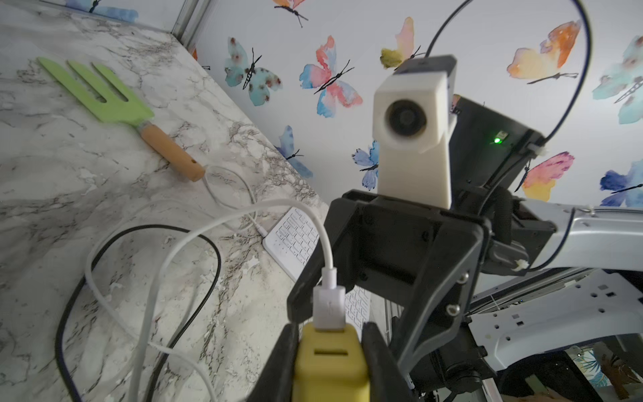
The yellow charger block near (x=330, y=368) and the spot at (x=122, y=308): which one is nearer to the camera? Return JSON.
Answer: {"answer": "yellow charger block near (x=330, y=368)"}
How far off is the spot at (x=286, y=288) from whoever took this picture? Answer in centimetres. Return JSON.
Answer: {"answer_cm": 33.9}
Please estimate how far the spot at (x=286, y=288) lies from the yellow charger block near (x=330, y=368). Answer in centimetres. Return JSON.
Answer: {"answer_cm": 28.6}
Compared with the spot at (x=574, y=169), is the spot at (x=200, y=362) farther from the camera? Return JSON.
Answer: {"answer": false}
Looking at this photo, is the spot at (x=409, y=86) or the spot at (x=69, y=63) farther from where the picture was taken? Return JSON.
Answer: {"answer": "spot at (x=69, y=63)"}
Depth estimate for the spot at (x=413, y=80), please. Answer in centimetres. Return JSON.
Answer: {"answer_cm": 10.1}
